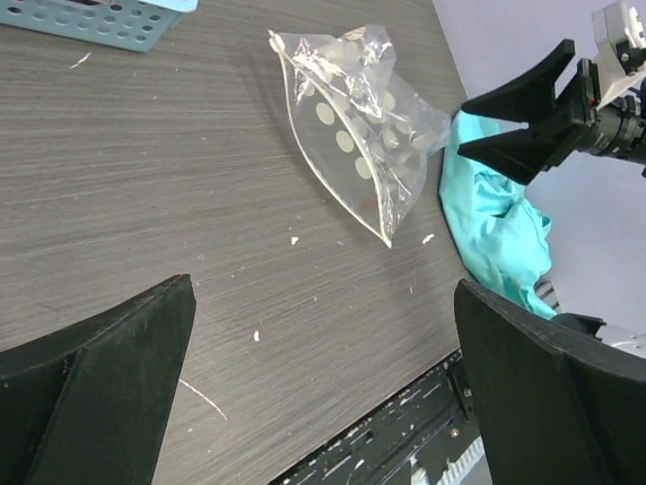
The scene depth at the bag at pixel (358, 141) is 47.4cm.
Looking through the camera, the cloth at pixel (488, 221) is about 70.5cm away.
In camera coordinates, the spot at pixel (246, 24) has a depth of 48.7cm.
From the lens, the spot at pixel (527, 102) is about 45.7cm away.
Between the spot at pixel (151, 340) and the spot at pixel (455, 163), the one more in the foreground is the spot at pixel (151, 340).
